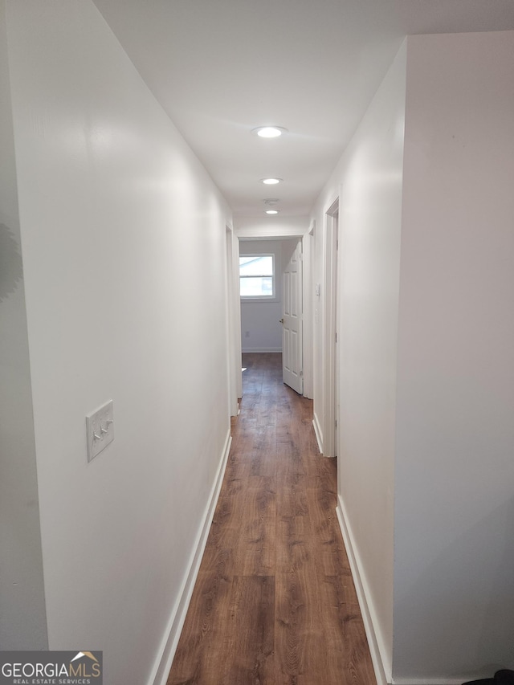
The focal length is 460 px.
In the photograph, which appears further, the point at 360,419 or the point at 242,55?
the point at 360,419

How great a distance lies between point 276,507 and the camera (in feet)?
10.1

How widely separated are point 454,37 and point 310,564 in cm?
241

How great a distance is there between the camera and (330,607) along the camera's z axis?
2143mm

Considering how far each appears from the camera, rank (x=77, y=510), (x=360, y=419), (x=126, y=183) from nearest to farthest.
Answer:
(x=77, y=510)
(x=126, y=183)
(x=360, y=419)

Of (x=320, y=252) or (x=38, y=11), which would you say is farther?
(x=320, y=252)

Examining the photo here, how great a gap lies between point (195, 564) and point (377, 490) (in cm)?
110

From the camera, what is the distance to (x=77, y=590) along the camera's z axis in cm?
105

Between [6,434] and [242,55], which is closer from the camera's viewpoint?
[6,434]

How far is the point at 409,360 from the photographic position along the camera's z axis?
1.53m

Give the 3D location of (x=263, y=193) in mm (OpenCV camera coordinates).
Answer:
(52, -1292, 3943)

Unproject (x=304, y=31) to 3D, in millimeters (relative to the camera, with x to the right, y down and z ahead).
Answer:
(140, -909, 1334)

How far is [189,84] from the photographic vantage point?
5.55 ft

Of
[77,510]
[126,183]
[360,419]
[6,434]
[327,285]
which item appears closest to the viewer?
[6,434]

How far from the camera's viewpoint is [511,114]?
4.68 feet

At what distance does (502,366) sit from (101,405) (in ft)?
4.17

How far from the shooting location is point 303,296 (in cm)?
569

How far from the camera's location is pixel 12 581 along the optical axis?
2.98ft

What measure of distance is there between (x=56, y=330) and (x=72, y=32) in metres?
0.71

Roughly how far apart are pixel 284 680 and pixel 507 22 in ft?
7.71

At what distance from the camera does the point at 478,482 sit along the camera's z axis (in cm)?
157

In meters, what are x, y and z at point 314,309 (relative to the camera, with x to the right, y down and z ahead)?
(0.60, -0.35, 4.79)

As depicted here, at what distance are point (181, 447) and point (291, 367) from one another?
170 inches
